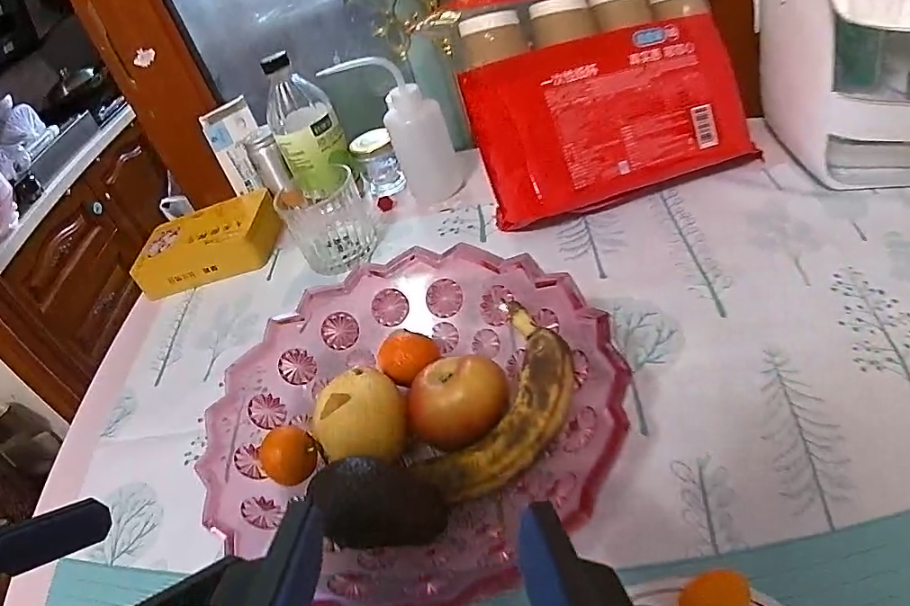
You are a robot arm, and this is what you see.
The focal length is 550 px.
If the yellow box at column 229, row 237 were pushed sideways toward the image's nearest edge, would it go right or left?
left
Taking x to grow rightward, would the offset dx = x_centre - x_object for the yellow box at column 229, row 237 be negative or positive?
positive
